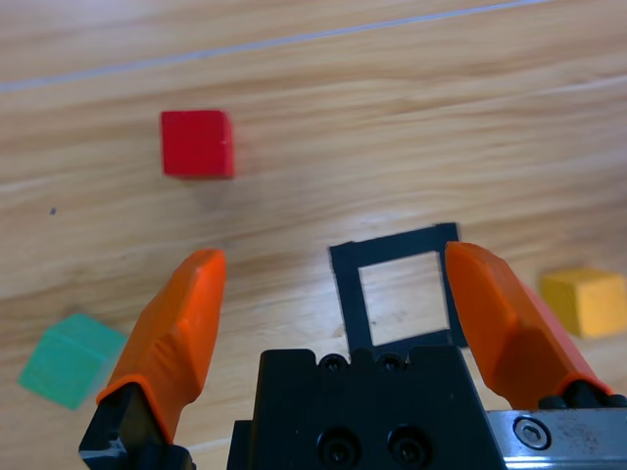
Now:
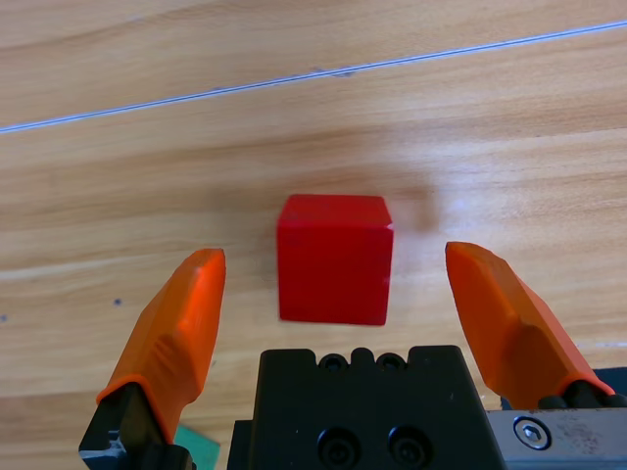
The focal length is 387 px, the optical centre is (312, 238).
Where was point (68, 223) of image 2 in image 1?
[22, 151]
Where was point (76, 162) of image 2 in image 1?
[34, 107]
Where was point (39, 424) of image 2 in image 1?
out of view
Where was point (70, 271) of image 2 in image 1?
[18, 188]
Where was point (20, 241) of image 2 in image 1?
out of view
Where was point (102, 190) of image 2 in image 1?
[50, 126]
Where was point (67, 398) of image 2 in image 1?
out of view
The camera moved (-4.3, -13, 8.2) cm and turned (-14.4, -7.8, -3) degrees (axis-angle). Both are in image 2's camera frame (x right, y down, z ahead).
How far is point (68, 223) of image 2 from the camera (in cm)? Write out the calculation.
Same point in image 1: (22, 151)
Lens distortion: small
Corrected for the turn = (22, 151) rotated by (14.4, 7.8, 3) degrees = (82, 39)
Disparity in y = 39 - 223 = -184 px
Pixels from centre = 39 - 238 = -199 px
Depth = (focal length * move down - pixels from centre * move ahead) / disparity = (387 * (-13) - (-199) * 8.2) / (-184) = (-5031 - (-1631.8)) / (-184) = -3399.2 / (-184) = 18.5 cm
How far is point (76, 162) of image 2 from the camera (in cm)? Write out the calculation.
Same point in image 1: (34, 107)
Lens distortion: small
Corrected for the turn = (34, 107) rotated by (14.4, 7.8, 3) degrees = (88, -11)
Disparity in y = -11 - 162 = -173 px
Pixels from centre = -11 - 238 = -249 px
Depth = (focal length * move down - pixels from centre * move ahead) / disparity = (387 * (-13) - (-249) * 8.2) / (-173) = (-5031 - (-2041.8)) / (-173) = -2989.2 / (-173) = 17.3 cm
